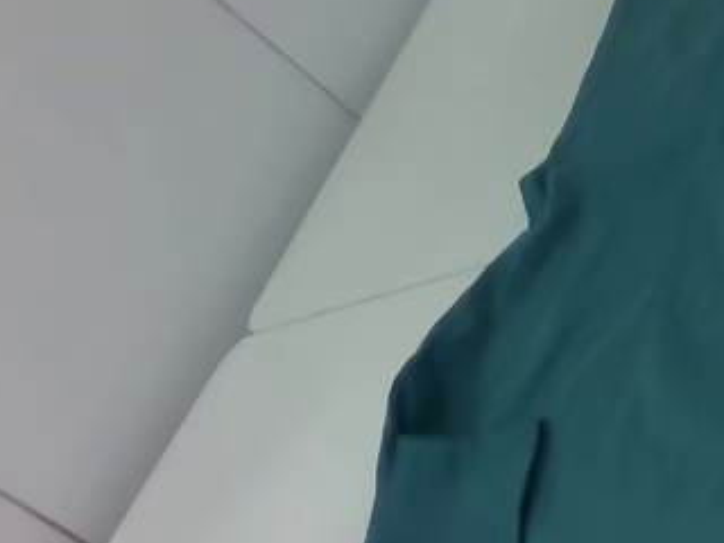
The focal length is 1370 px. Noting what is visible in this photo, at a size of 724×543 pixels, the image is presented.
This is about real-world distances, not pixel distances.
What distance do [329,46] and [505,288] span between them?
48.7cm

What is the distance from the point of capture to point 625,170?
2.166 ft

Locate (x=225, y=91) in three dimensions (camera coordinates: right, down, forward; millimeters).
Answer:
(-104, -138, 1062)

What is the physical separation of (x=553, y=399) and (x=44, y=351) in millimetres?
489

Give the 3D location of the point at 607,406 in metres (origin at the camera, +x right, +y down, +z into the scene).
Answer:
(0.099, 0.055, 0.548)

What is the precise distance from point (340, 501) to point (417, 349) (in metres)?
0.09

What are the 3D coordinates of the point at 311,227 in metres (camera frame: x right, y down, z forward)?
(-0.037, -0.033, 1.020)

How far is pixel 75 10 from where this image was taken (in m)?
1.01

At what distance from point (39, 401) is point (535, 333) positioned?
0.45 meters

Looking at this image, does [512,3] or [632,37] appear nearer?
[632,37]

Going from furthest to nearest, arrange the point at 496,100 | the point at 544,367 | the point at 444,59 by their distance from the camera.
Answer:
1. the point at 444,59
2. the point at 496,100
3. the point at 544,367

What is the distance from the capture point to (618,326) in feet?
1.90

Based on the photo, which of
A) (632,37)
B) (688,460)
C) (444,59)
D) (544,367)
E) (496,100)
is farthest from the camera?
(444,59)

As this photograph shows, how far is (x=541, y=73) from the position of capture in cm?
83.6

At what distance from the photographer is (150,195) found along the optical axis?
1.02m

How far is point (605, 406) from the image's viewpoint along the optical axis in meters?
0.55

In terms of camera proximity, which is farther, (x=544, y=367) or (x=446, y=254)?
(x=446, y=254)

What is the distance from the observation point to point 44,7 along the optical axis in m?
1.00

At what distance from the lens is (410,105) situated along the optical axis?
100.7cm

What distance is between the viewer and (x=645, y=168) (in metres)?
0.65

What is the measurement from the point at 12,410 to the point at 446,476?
444 mm

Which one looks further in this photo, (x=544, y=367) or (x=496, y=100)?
(x=496, y=100)

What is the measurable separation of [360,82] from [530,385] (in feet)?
1.85
